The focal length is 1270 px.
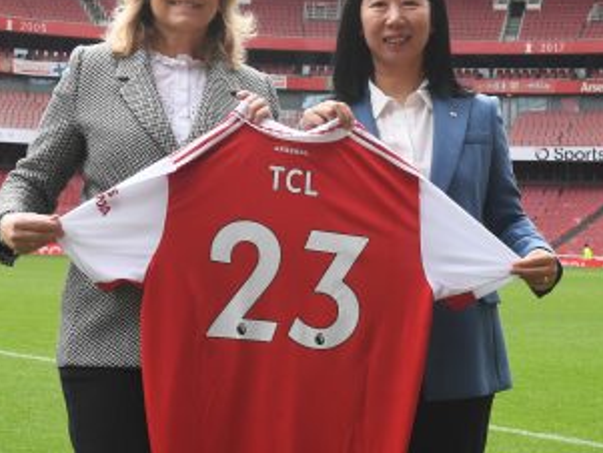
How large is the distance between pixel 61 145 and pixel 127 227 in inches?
12.3

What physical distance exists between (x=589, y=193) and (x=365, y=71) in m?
50.9

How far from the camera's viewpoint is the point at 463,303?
11.1 feet

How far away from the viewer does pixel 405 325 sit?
334 cm

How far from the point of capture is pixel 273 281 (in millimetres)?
3312

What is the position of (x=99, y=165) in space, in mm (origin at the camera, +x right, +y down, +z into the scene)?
(-531, -161, 3334)

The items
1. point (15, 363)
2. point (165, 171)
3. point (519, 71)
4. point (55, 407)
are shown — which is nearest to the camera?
point (165, 171)

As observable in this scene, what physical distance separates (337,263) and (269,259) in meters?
0.18

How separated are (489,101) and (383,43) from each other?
0.37 m

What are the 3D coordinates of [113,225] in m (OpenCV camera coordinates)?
(-0.48, 0.00, 3.23)

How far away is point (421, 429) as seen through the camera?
3360 mm

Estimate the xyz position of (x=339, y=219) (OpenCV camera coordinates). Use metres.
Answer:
(0.10, -0.02, 3.37)

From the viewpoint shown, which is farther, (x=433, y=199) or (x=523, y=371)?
(x=523, y=371)

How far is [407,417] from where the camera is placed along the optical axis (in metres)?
3.25

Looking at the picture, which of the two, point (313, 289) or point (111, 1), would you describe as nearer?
point (313, 289)

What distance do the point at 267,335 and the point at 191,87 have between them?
2.31 feet

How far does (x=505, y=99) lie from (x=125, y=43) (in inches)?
2088

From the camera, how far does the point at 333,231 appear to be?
336cm

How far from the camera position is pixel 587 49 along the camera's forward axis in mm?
54400

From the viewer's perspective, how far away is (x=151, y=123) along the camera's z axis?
3328mm

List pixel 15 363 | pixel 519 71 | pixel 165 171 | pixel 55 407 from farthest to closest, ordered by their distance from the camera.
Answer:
pixel 519 71 > pixel 15 363 > pixel 55 407 > pixel 165 171

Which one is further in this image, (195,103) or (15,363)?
(15,363)

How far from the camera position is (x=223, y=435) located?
129 inches
